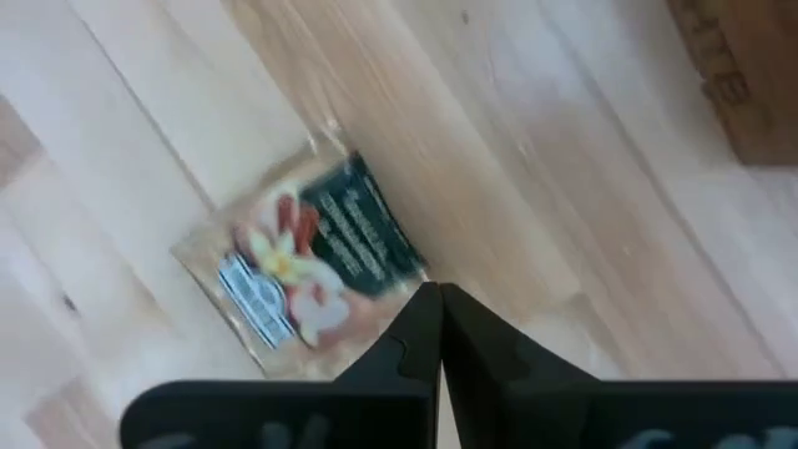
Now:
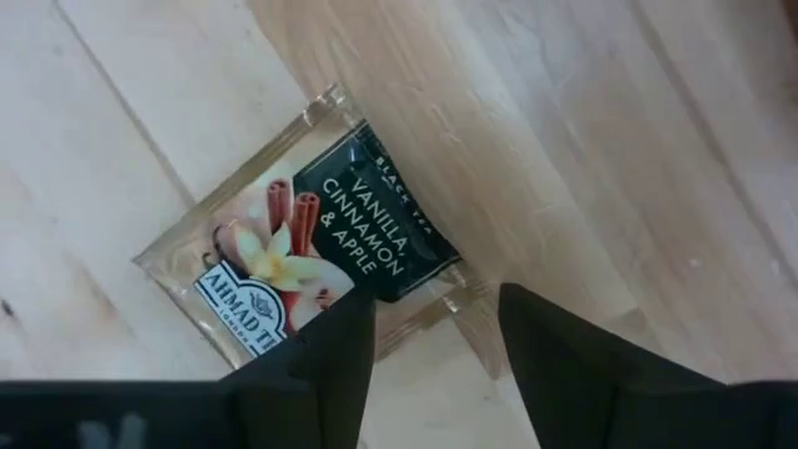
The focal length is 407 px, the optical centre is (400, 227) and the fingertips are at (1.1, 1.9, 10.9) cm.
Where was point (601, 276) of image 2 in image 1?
[551, 266]
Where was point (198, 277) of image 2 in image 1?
[221, 269]
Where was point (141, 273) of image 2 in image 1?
[177, 264]
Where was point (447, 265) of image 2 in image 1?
[418, 266]
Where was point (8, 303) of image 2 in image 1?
[67, 295]
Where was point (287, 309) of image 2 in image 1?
[288, 299]
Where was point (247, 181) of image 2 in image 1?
[261, 194]
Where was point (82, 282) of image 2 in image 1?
[131, 274]
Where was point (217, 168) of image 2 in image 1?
[234, 181]
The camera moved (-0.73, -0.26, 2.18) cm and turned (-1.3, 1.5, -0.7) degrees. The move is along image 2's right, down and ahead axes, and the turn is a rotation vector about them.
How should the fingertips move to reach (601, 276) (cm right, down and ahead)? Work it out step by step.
In image 1: (551, 266)
Lens distortion: small
Corrected for the turn = (551, 266) rotated by (1.3, -1.5, 0.7) degrees = (538, 258)
Parallax in x = 538 - 601 = -63 px
Pixels from centre = 538 - 400 = 138 px
Depth = (focal length × move right - pixels from centre × move ahead) / parallax = (407 × (-0.73) - 138 × 2.18) / (-63) = (-297.11 - 300.84) / (-63) = -597.95 / (-63) = 9.5 cm
Right of the camera = (x - centre x) × depth / focal length = (601 - 400) × 9.5 / 407 = 4.7 cm
Down from the camera = (y - centre y) × depth / focal length = (276 - 227) × 9.5 / 407 = 1.1 cm
From the fingertips = (right, down, depth) - fingertips = (4.7, 1.1, 9.5) - (1.1, 1.9, 10.9) = (3.6, -0.8, -1.4) cm
Would closing now pinch that exact spot? maybe
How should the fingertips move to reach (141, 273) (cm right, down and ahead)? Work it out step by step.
In image 1: (177, 264)
Lens distortion: small
Corrected for the turn = (177, 264) rotated by (1.3, -1.5, 0.7) degrees = (163, 252)
Parallax in x = 163 - 141 = 22 px
Pixels from centre = 163 - 400 = -237 px
Depth = (focal length × move right - pixels from centre × move ahead) / parallax = (407 × (-0.73) - (-237) × 2.18) / 22 = (-297.11 - (-516.66)) / 22 = 219.55 / 22 = 10.0 cm
Right of the camera = (x - centre x) × depth / focal length = (141 - 400) × 10.0 / 407 = -6.4 cm
Down from the camera = (y - centre y) × depth / focal length = (273 - 227) × 10.0 / 407 = 1.1 cm
From the fingertips = (right, down, depth) - fingertips = (-6.4, 1.1, 10.0) - (1.1, 1.9, 10.9) = (-7.5, -0.8, -0.9) cm
Would closing now pinch that exact spot? no
